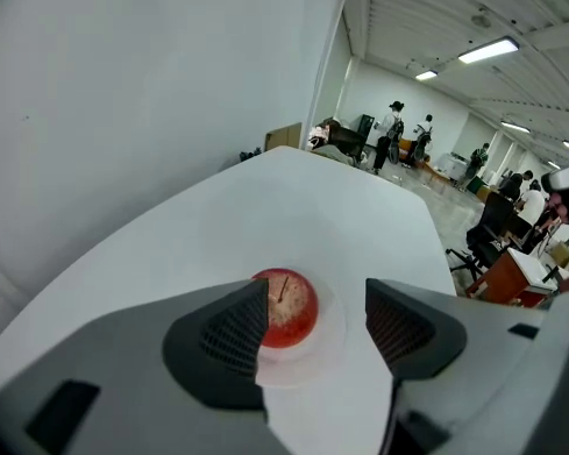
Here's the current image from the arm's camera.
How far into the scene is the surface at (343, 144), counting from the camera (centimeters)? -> Estimated at 191.8cm.
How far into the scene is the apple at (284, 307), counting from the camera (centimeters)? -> Estimated at 15.7cm.
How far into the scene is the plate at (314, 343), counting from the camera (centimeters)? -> Estimated at 19.6cm.
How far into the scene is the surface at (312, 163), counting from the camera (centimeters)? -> Estimated at 58.2cm.
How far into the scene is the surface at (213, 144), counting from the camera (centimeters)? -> Estimated at 56.4cm.
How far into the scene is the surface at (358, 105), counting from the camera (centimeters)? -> Estimated at 423.3cm.
